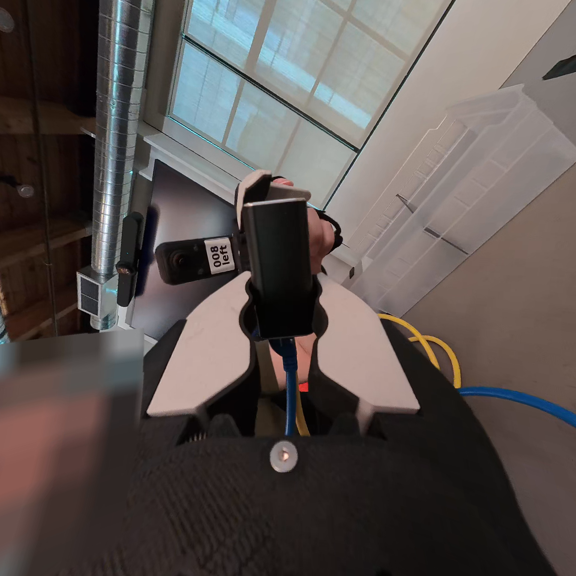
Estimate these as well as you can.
The range from the camera to the spot at pixel (430,18) is 1.9 metres.
A string stretched from the spot at pixel (5,149) to the spot at pixel (57,237) would measure 0.9 metres.
Given the spot at pixel (411,81) and the spot at pixel (376,367), the farther one from the lens is the spot at pixel (411,81).
Measured from the camera, the spot at pixel (263,356) is 0.5 metres away.
Measured from the camera, the spot at pixel (57,237) is 2.7 metres away.
The camera is separated from the spot at pixel (195,58) by 2.4 metres.
The spot at pixel (5,149) lies at roughly 2.1 metres from the camera.
